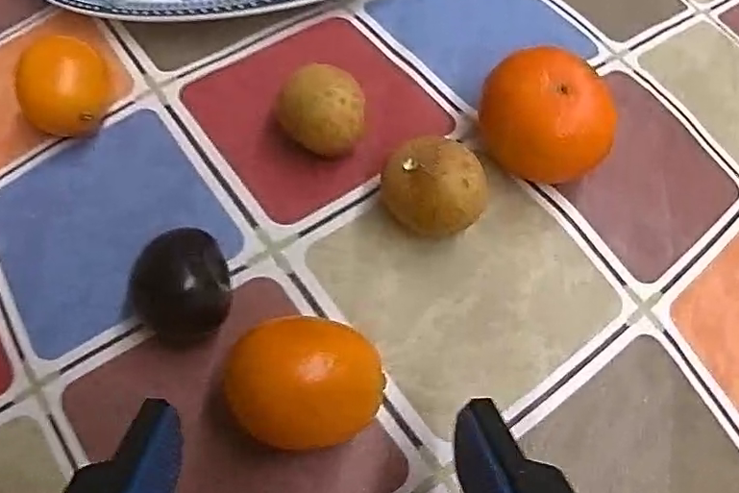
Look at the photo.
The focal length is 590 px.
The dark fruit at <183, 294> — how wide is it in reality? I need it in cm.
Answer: The dark fruit at <183, 294>: about 2.5 cm.
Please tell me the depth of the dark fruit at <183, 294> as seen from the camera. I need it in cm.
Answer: That's 13.6 cm.
